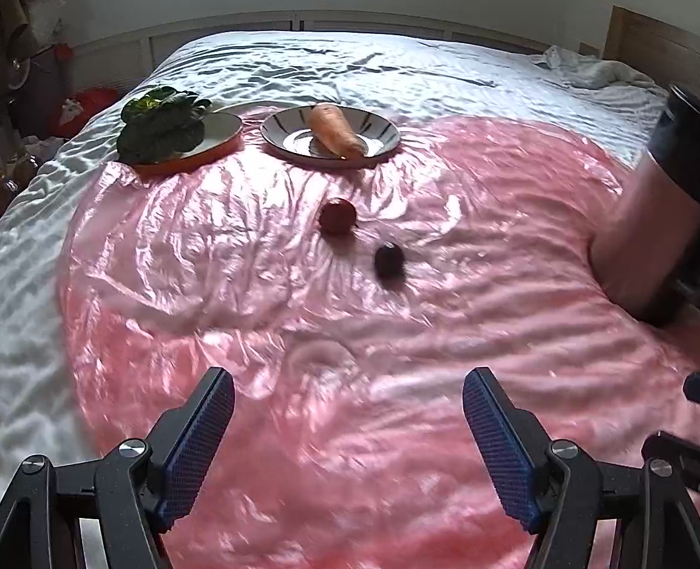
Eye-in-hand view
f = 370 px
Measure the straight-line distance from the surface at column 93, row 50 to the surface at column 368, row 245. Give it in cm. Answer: 214.7 centimetres
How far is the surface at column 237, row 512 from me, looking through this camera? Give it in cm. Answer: 16.1 centimetres
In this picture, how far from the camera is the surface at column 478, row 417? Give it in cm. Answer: 10.2 centimetres
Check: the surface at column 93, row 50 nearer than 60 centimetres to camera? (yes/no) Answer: no
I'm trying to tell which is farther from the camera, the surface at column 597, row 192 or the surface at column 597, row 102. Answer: the surface at column 597, row 102
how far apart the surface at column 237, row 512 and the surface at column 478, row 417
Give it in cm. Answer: 13.8 centimetres
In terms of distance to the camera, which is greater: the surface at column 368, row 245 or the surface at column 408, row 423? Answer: the surface at column 368, row 245
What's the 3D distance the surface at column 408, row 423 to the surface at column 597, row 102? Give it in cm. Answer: 127.5 centimetres
